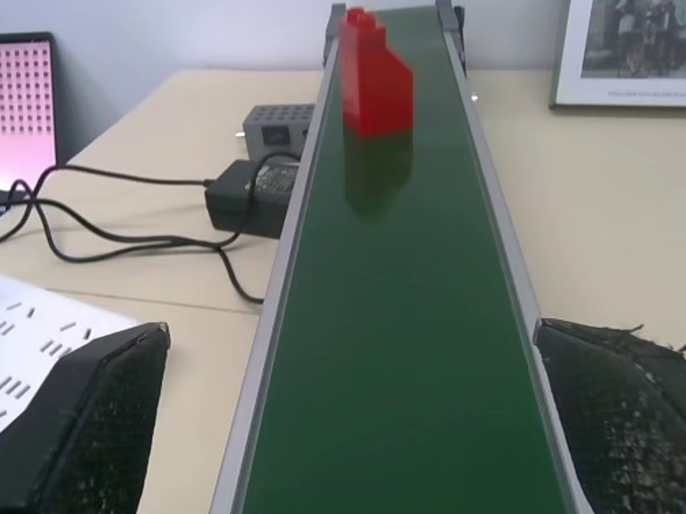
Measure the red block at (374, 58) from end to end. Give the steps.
Physical size ~ 6.4 cm
Edge pixels: (372, 15), (380, 135)
Apparent size = sqrt((380 - 372)**2 + (135 - 15)**2) = 120 px
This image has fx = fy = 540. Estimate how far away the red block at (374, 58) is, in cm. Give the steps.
Depth = focal length * physical size / apparent size = 540 * 6.4 / 120 = 28.8 cm
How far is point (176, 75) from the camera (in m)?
0.714
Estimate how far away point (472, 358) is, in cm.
17.5
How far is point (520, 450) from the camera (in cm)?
14.8
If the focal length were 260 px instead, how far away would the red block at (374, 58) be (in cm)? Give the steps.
Depth = focal length * physical size / apparent size = 260 * 6.4 / 120 = 13.9 cm
